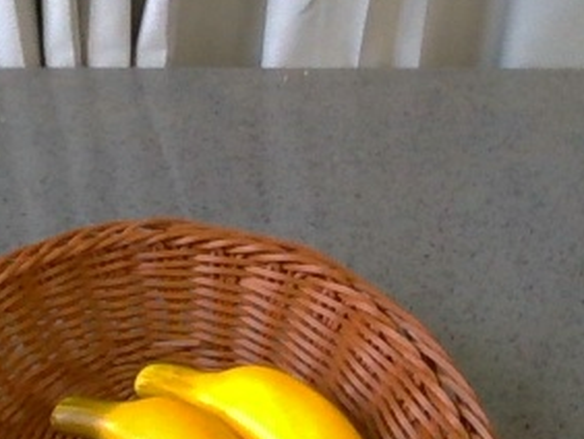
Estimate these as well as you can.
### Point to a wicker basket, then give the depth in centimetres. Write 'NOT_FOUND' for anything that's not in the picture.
column 230, row 274, 37.5 cm

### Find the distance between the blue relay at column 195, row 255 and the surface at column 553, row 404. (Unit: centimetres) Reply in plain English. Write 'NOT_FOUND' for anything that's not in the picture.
NOT_FOUND

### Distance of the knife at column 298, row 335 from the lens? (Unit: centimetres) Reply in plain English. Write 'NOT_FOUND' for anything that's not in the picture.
NOT_FOUND

